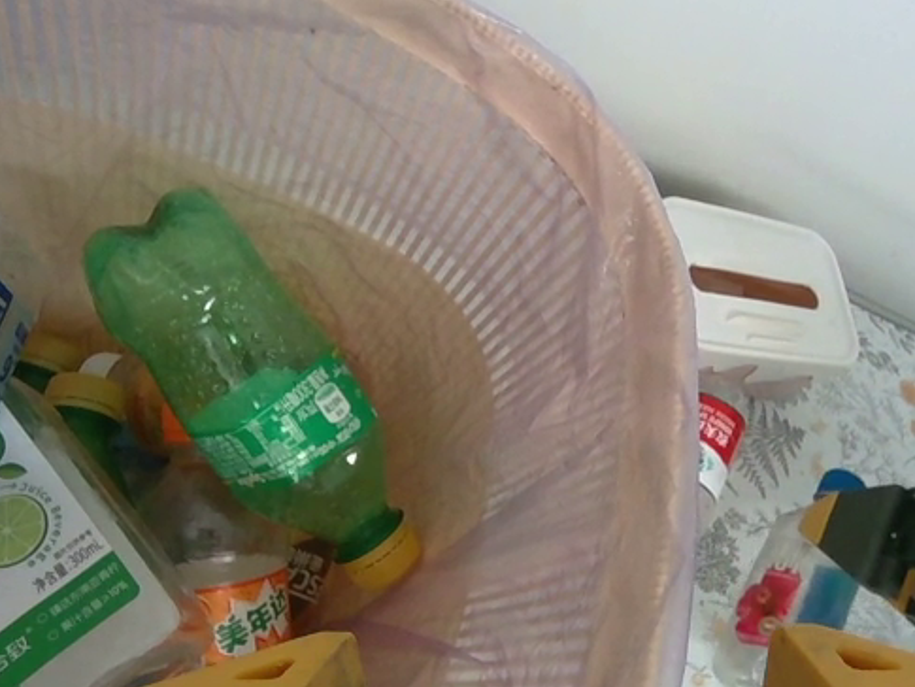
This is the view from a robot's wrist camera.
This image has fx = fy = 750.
For a robot that picked up the bin at column 446, row 199, which way would it carry it to reach the green bottle at column 257, row 384, left or right in the frame? left
Starting from the bin at column 446, row 199, which way in the image do you go to reach the green bottle at column 257, row 384: up or down? down
